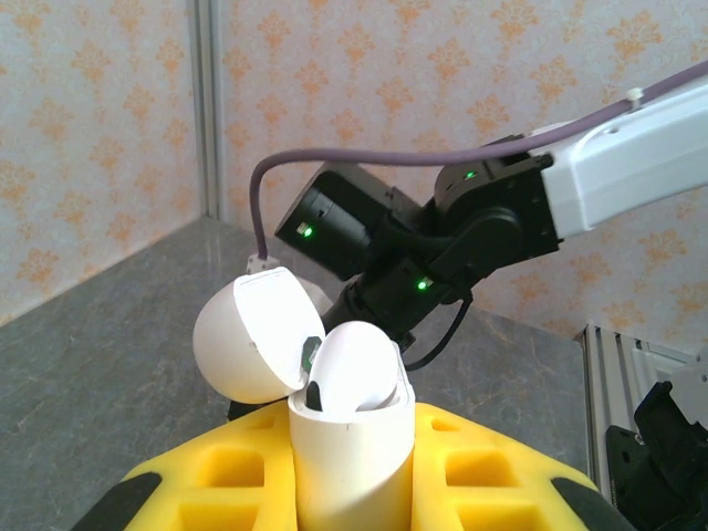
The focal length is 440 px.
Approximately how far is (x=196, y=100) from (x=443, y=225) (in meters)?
0.654

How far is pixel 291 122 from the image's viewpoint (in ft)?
2.437

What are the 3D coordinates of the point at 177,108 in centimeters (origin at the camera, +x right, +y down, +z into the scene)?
(-29.3, -26.9, 74.0)

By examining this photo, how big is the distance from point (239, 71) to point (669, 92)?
2.167ft

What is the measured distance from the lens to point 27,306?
0.593 m

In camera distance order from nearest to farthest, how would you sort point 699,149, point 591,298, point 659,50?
point 699,149 < point 659,50 < point 591,298

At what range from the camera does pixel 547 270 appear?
0.683 m

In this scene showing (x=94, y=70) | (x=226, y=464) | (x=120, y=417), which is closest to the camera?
(x=226, y=464)

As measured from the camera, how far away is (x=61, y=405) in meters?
0.457

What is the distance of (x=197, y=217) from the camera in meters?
0.875

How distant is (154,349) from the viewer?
0.540 m

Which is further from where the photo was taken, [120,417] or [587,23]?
[587,23]

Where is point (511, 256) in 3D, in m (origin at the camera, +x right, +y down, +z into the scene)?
(0.094, -0.006, 0.251)

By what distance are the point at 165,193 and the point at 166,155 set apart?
6.7cm

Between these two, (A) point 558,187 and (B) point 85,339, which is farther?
(B) point 85,339

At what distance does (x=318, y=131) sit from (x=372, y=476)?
717 millimetres

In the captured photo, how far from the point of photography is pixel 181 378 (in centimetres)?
50.7

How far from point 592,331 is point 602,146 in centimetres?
53.6

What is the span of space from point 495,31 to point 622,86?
17.5 centimetres

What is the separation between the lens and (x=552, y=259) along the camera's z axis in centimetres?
67.1

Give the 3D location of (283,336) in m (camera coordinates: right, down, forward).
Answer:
(-0.011, 0.012, 0.074)

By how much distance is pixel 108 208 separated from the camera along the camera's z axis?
673mm

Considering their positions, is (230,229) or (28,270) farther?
(230,229)
